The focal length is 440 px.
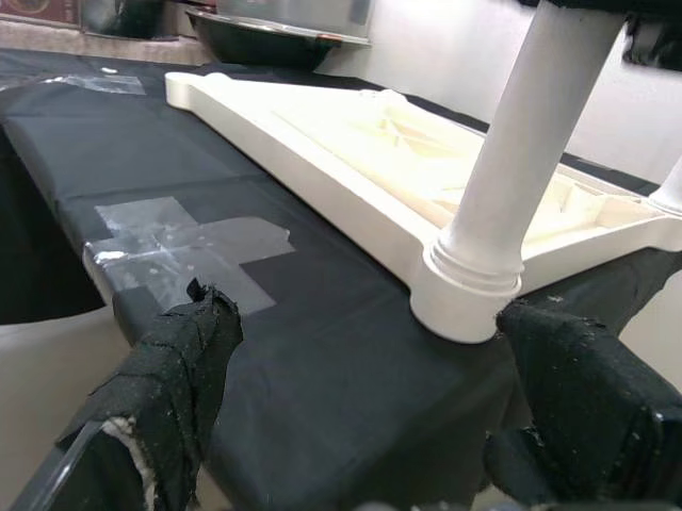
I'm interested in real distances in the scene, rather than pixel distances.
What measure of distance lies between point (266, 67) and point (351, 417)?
85.2cm

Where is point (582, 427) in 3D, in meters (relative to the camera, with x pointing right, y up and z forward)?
(0.041, -0.029, 0.075)

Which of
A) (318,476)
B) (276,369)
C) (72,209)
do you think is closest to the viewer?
(318,476)

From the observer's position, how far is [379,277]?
27.1cm

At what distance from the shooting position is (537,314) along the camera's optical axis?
0.310 ft

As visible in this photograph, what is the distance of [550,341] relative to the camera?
8.7 centimetres

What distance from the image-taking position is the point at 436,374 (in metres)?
0.205

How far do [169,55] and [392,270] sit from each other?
0.967 meters

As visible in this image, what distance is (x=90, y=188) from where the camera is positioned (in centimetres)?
30.1

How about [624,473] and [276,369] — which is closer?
[624,473]

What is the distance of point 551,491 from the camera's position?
7.8cm

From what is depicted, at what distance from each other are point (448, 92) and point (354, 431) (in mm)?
864

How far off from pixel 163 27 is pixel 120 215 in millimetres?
928

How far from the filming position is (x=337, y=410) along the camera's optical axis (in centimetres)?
17.7

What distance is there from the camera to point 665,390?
6.5 cm

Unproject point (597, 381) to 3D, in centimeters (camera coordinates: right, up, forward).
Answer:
(4.2, -2.1, 7.2)

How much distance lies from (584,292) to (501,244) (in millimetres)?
130

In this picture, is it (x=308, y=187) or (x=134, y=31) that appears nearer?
(x=308, y=187)

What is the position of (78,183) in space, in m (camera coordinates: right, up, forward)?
(-0.188, 0.052, 0.304)

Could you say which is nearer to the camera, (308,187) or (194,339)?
(194,339)

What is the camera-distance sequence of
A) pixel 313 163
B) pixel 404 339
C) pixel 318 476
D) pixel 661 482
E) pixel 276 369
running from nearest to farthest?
pixel 661 482, pixel 318 476, pixel 276 369, pixel 404 339, pixel 313 163

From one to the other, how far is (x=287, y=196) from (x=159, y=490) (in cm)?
29.5

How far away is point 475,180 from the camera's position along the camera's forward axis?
21.5 cm
